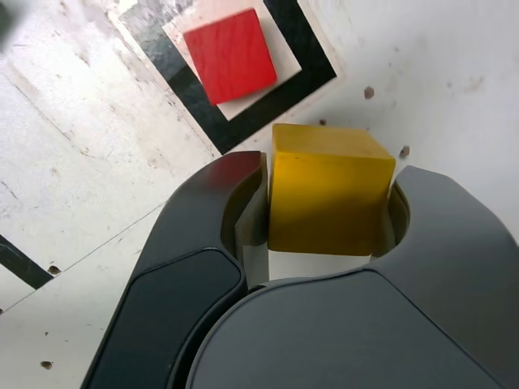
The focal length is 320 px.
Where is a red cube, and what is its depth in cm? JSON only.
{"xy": [228, 49], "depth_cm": 17.6}
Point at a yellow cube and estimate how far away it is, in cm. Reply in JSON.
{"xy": [332, 173], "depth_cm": 9.7}
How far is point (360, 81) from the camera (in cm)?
22.7
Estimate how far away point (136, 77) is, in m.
0.21
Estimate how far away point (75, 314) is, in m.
0.27
